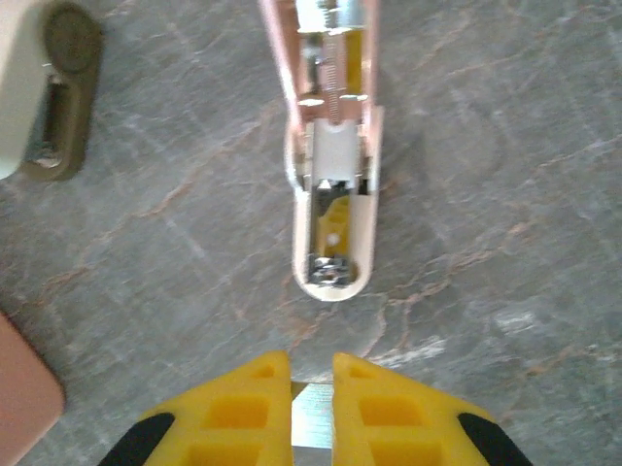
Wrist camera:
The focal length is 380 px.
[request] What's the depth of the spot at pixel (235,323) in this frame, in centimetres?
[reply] Approximately 15.2 centimetres.
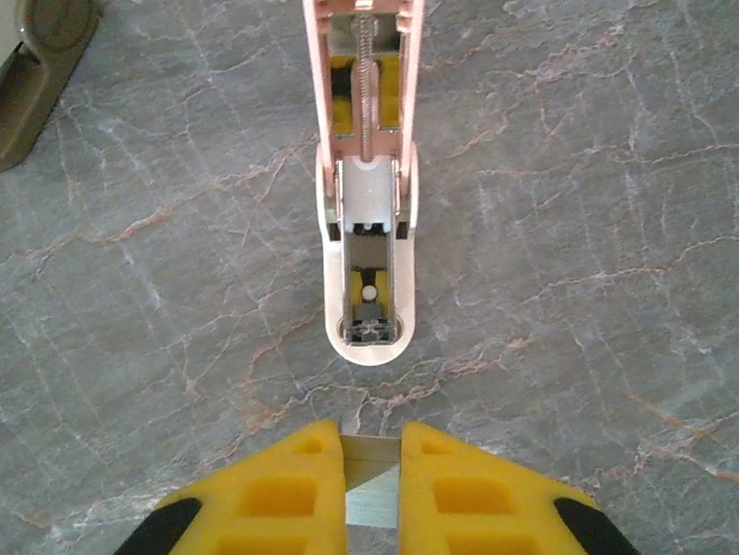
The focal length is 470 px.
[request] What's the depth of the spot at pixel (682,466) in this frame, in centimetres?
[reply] Approximately 15.5 centimetres.
